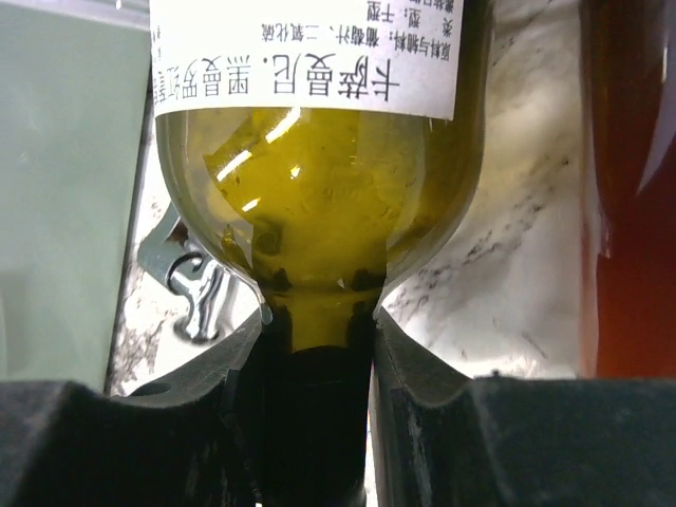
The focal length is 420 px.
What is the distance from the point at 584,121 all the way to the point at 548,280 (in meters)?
0.049

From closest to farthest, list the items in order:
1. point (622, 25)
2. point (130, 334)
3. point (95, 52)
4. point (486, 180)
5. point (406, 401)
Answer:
point (406, 401)
point (622, 25)
point (486, 180)
point (95, 52)
point (130, 334)

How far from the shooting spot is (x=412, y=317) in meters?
0.166

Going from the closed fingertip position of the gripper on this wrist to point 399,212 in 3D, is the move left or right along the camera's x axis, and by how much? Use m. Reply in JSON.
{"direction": "right", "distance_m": 0.018}

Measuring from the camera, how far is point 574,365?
13.4cm

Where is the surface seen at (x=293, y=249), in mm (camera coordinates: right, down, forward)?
(-10, -1, 85)

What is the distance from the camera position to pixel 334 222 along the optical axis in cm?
8.3

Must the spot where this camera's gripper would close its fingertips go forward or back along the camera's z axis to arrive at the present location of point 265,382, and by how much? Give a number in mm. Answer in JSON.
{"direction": "back", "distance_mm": 34}

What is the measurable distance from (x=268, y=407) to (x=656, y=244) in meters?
0.117

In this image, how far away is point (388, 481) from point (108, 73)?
0.731 feet

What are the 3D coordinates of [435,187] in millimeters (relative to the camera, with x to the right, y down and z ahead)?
(20, -15, 87)

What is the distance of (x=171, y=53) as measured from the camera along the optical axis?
79 mm

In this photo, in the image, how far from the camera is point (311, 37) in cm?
6.8

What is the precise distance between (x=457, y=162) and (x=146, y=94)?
0.682ft

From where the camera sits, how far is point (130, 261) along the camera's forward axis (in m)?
0.295

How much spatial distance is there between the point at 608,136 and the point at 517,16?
0.147ft

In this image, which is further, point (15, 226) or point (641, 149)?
point (15, 226)

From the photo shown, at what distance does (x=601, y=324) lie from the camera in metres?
0.126

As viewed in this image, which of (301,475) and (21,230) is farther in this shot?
(21,230)

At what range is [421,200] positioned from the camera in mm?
86

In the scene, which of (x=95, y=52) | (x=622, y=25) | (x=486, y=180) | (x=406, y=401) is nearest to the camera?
(x=406, y=401)

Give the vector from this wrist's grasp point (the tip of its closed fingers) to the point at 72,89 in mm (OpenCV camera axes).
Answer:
(-123, -100, 47)

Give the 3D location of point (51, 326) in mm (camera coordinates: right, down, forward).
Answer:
(-189, 46, 266)

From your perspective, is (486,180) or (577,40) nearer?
(577,40)

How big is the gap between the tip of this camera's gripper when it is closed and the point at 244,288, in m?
0.088

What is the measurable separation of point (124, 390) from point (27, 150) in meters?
0.235

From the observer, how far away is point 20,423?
34mm
